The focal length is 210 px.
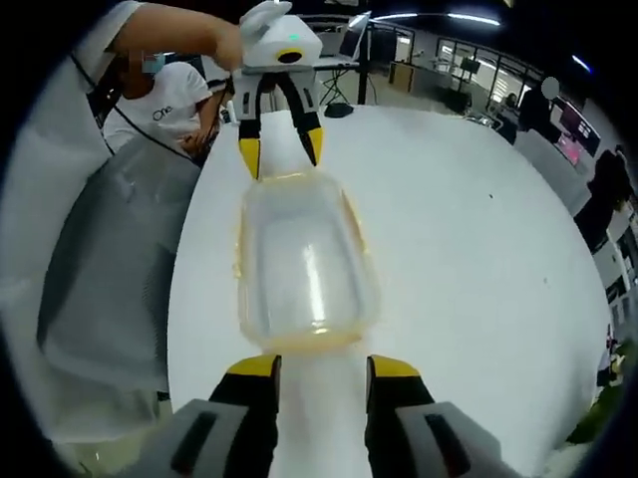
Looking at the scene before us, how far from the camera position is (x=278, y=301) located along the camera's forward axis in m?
0.226

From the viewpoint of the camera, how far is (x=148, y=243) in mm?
251

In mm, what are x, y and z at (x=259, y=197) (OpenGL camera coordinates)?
(-96, 89, -317)

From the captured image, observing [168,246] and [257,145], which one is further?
[168,246]

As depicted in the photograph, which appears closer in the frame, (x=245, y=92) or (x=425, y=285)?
(x=245, y=92)

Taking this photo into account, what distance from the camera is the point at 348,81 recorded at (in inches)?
113.07

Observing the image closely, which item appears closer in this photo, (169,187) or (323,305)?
(323,305)

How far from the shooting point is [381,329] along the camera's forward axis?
206mm

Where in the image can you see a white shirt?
(164, 95)

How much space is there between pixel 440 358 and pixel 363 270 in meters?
0.140

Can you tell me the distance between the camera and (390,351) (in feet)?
0.632

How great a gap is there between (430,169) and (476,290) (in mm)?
261

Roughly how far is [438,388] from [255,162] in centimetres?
31.7

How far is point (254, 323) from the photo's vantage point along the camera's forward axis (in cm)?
21.3

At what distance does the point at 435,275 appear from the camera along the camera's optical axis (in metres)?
0.238

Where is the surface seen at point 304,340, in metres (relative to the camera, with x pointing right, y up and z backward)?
(-0.016, -0.089, -0.203)

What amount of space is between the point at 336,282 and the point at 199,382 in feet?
0.650

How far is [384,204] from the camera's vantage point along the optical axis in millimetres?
304

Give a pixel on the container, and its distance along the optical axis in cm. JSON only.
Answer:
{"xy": [299, 264], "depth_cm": 25.1}
